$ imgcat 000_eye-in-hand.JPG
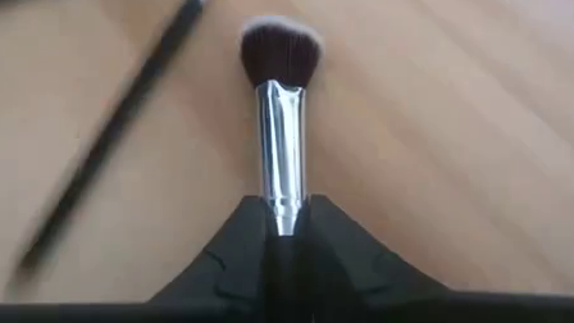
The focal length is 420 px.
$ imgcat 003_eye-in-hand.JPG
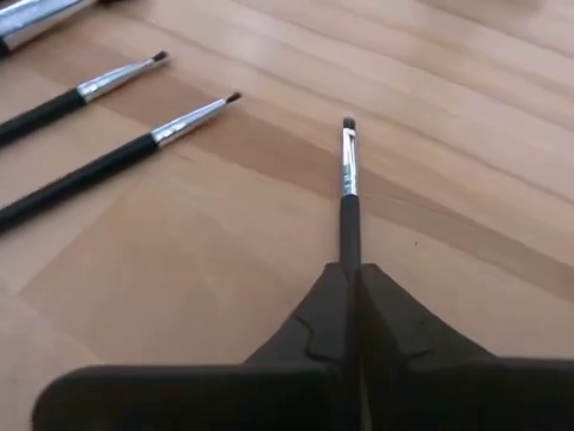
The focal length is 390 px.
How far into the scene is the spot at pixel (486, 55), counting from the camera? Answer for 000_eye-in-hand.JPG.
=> About 0.141 m.
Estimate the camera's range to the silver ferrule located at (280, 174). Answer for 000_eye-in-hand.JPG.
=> Roughly 0.104 m.
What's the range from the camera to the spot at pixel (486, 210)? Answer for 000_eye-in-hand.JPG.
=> It's about 0.120 m away.
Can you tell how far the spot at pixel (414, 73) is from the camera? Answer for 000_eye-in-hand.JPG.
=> That's 0.135 m.
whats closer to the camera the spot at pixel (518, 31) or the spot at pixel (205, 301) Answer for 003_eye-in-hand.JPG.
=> The spot at pixel (205, 301).
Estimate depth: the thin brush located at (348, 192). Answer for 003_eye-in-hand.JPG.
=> It's 0.117 m away.
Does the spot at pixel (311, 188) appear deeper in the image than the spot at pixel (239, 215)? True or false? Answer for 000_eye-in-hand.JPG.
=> True
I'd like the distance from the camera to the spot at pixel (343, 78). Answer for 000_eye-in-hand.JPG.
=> Estimated at 0.130 m.
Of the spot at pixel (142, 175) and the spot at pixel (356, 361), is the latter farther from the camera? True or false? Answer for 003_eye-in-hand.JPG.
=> False
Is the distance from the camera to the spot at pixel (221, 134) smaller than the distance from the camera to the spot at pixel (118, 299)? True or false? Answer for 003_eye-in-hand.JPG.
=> False
